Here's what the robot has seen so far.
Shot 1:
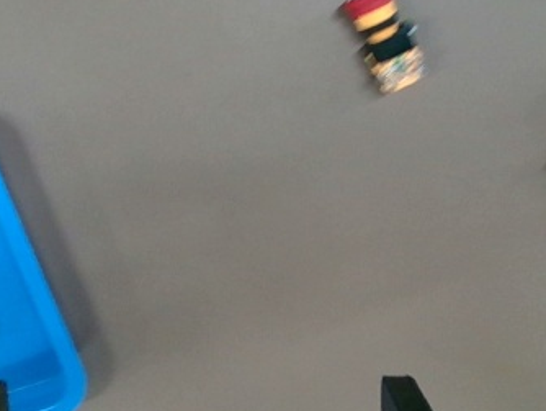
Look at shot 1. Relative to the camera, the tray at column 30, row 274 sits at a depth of 0.497 m.
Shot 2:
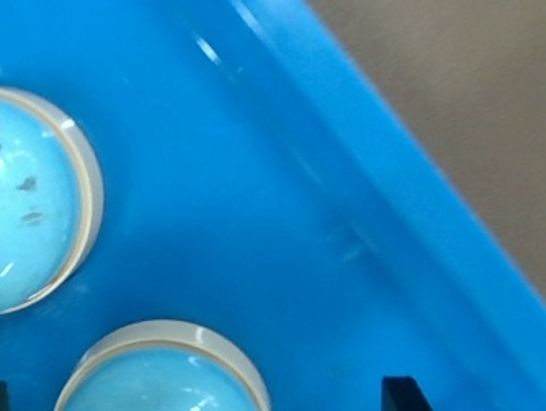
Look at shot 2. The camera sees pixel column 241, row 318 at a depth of 0.194 m.
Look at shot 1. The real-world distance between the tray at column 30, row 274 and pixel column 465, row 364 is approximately 0.373 m.
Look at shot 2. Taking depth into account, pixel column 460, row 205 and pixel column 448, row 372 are 0.062 m apart.
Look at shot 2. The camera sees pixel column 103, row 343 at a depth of 0.185 m.
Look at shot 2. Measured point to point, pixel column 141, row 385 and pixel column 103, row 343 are 0.026 m apart.
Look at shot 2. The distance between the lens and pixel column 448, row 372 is 0.197 m.
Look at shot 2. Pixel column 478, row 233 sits 0.162 m from the camera.
